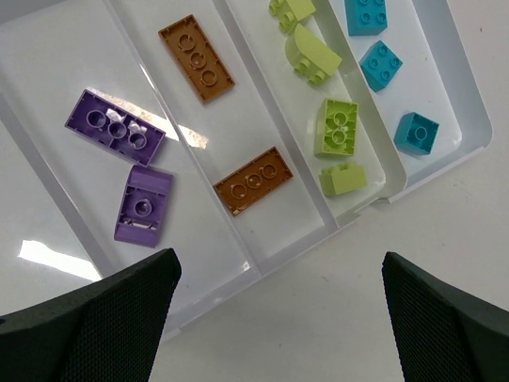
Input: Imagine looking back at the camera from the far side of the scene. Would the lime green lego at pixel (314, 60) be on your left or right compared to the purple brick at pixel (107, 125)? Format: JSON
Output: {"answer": "left"}
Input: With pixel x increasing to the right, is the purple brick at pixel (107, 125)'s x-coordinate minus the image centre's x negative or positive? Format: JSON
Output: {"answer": "negative"}
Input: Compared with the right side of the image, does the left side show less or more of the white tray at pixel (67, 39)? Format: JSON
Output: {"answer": "more"}
